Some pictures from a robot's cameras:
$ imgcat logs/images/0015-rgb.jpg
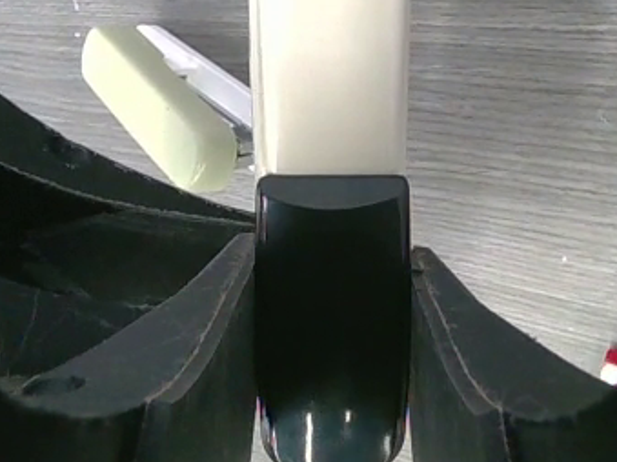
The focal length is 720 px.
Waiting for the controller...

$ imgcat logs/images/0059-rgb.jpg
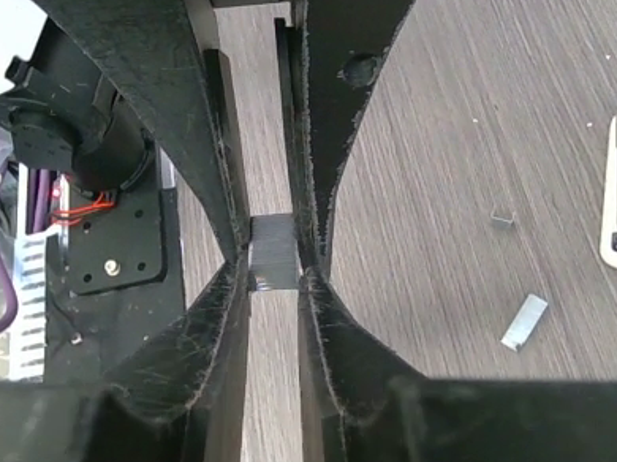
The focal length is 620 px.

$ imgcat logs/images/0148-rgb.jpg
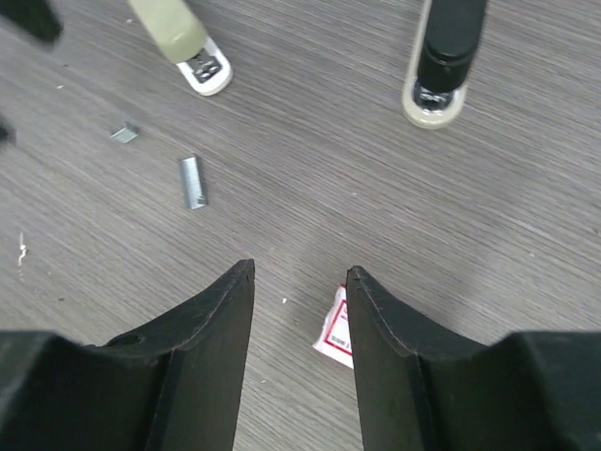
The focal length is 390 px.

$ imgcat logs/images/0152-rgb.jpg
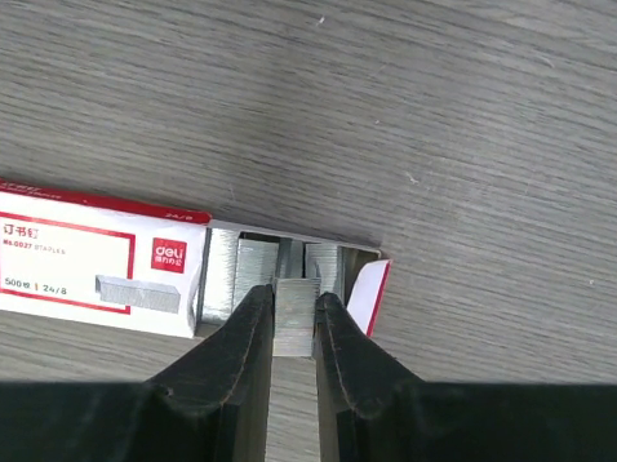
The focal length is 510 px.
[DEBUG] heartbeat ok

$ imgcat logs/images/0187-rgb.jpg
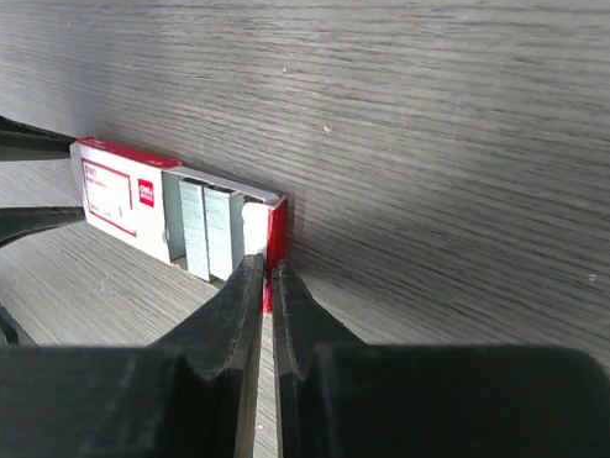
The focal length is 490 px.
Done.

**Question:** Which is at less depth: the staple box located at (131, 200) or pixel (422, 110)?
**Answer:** That's pixel (422, 110).

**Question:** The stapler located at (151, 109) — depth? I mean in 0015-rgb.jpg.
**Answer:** About 27.9 cm.

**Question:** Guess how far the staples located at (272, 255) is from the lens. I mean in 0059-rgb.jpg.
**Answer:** 15.3 cm.

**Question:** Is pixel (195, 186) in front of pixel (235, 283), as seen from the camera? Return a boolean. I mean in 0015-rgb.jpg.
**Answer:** False

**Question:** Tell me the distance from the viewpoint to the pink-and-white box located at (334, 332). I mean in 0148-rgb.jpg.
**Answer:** 21.7 cm from the camera.

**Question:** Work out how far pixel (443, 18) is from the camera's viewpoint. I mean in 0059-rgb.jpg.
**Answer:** Somewhere near 46.0 cm.

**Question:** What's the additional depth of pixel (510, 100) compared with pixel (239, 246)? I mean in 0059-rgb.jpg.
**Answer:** 26.8 cm farther.

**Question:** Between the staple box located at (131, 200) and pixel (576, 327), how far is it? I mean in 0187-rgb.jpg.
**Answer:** About 15.1 cm, straight-line.

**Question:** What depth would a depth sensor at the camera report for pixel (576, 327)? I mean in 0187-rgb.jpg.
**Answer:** I'd say 10.5 cm.

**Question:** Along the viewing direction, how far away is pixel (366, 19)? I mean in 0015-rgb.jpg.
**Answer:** I'd say 11.6 cm.

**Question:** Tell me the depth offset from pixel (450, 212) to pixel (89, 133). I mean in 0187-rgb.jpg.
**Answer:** Around 10.3 cm deeper.

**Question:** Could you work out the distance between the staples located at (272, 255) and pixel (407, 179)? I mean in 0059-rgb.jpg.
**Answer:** 27.8 cm or so.

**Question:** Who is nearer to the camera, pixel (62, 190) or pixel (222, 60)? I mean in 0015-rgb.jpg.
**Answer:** Going with pixel (62, 190).

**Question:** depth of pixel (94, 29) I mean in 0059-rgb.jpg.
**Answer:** Around 9.5 cm.

